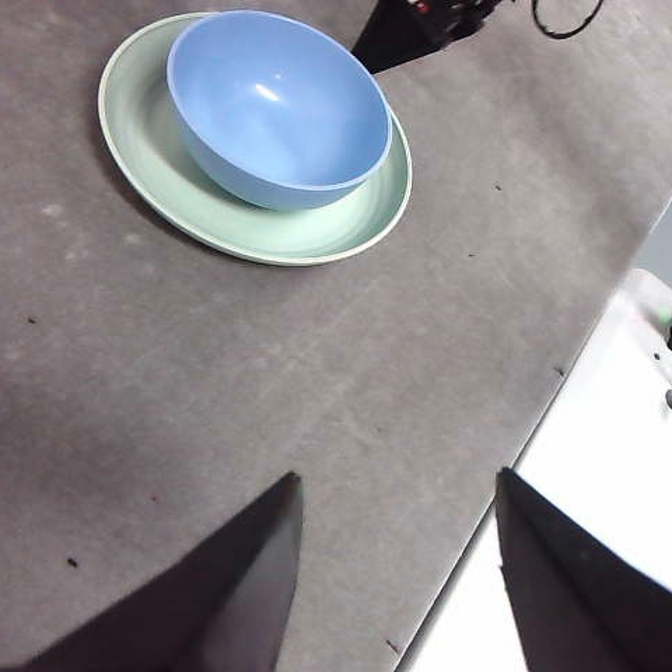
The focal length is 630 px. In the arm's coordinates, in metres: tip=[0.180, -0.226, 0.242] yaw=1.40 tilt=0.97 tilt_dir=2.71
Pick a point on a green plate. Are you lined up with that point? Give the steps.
Green plate: at (136, 115)
Going straight down, the gripper lands at: (240, 638)
Error right in the image: about -0.105 m
Error up in the image: about 0.284 m
Image right, in the arm's axes = (cos(yaw), sin(yaw)) = (cos(1.40), sin(1.40)) = (0.170, 0.985)
Image up, in the arm's axes = (-sin(yaw), cos(yaw)) = (-0.985, 0.170)
Move = error right * image right + error up * image up = -0.105 * (0.170, 0.985) + 0.284 * (-0.985, 0.170) = (-0.298, -0.055) m
Target = tip + move = (0.180, -0.226) + (-0.298, -0.055) = (-0.118, -0.281) m
Distance to move = sqrt((-0.298)^2 + (-0.055)^2) = 0.303 m
Lined up (within 0.02 m)? 0.303 >= 0.02, so no
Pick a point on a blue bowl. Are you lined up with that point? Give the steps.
Blue bowl: at (283, 115)
Going straight down, the gripper lands at: (240, 638)
Error right in the image: about -0.017 m (measured parallel to the ground, though from here the point appears right of the landing spot)
Error up in the image: about 0.328 m
Image right, in the arm's axes = (cos(yaw), sin(yaw)) = (cos(1.40), sin(1.40)) = (0.170, 0.985)
Image up, in the arm's axes = (-sin(yaw), cos(yaw)) = (-0.985, 0.170)
Move = error right * image right + error up * image up = -0.017 * (0.170, 0.985) + 0.328 * (-0.985, 0.170) = (-0.326, 0.039) m
Target = tip + move = (0.180, -0.226) + (-0.326, 0.039) = (-0.146, -0.187) m
Distance to move = sqrt((-0.326)^2 + 0.039^2) = 0.328 m
Lined up (within 0.02 m)? 0.328 >= 0.02, so no
